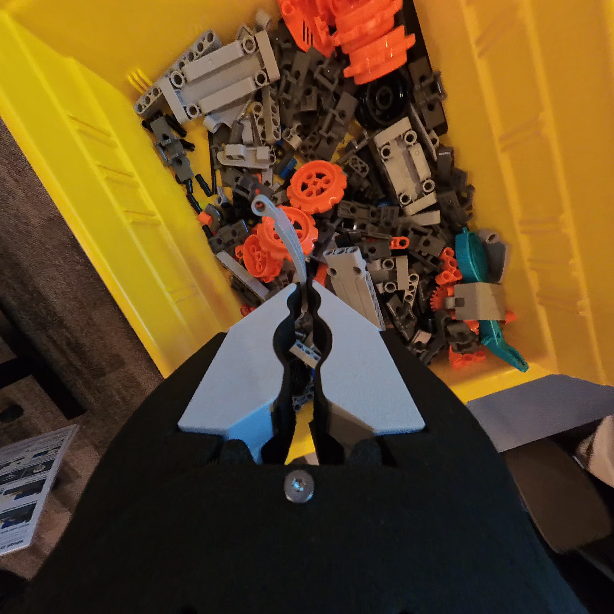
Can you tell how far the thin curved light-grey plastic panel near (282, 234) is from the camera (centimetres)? 11.9 centimeters
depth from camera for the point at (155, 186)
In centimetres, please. 16.5 centimeters
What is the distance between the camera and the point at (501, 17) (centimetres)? 11.4 centimeters
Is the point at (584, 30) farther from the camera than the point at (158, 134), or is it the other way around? the point at (158, 134)
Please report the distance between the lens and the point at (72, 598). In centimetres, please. 3.8 centimeters
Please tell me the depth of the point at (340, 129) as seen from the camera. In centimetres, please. 17.1 centimeters
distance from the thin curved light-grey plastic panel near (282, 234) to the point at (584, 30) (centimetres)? 13.1 centimeters
